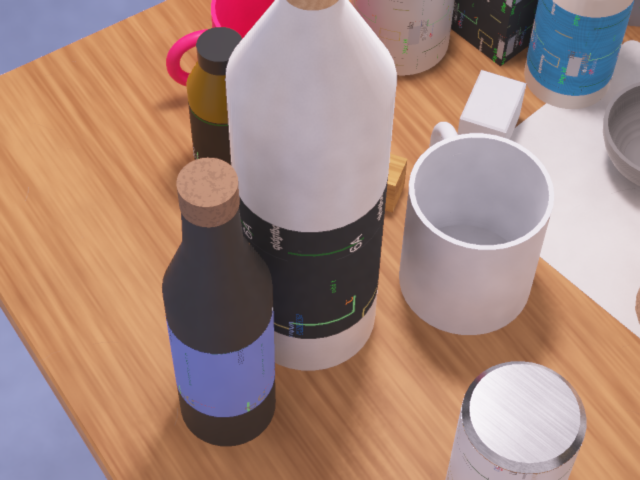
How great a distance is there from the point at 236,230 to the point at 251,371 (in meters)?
0.116

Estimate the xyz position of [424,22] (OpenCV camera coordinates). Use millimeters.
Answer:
(74, -155, 942)

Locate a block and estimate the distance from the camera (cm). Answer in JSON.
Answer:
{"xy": [492, 106], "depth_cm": 92.6}

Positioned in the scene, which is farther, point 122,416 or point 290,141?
point 122,416

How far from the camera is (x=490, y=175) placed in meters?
0.861

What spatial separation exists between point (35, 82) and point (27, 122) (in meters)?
0.038

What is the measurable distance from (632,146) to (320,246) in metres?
0.320

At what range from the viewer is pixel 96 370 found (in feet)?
2.779

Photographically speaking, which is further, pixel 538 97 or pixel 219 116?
pixel 538 97

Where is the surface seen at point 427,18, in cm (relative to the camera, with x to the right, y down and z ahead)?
(7.6, -15.7, 94.0)

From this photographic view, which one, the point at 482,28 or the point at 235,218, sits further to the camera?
the point at 482,28

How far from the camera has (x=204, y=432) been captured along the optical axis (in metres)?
0.808

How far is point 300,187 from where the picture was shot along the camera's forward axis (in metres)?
0.689

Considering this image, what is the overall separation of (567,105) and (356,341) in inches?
10.29

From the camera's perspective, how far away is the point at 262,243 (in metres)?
0.746

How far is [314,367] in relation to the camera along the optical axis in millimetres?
846

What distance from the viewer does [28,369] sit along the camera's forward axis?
1900 mm

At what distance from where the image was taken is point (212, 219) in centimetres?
64.5
